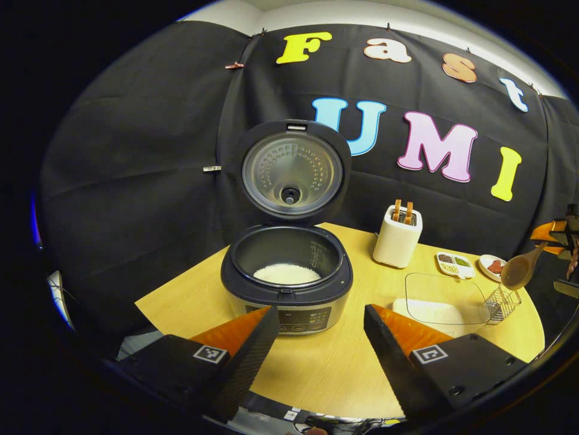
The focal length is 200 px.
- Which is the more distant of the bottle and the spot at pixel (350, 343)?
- I don't see any bottle in this image.
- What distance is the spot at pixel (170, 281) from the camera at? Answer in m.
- 0.423 m
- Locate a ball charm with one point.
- I can't tell, because I don't see any ball charm.
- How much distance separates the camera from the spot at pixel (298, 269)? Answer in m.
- 0.446 m
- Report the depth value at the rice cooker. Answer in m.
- 0.451 m
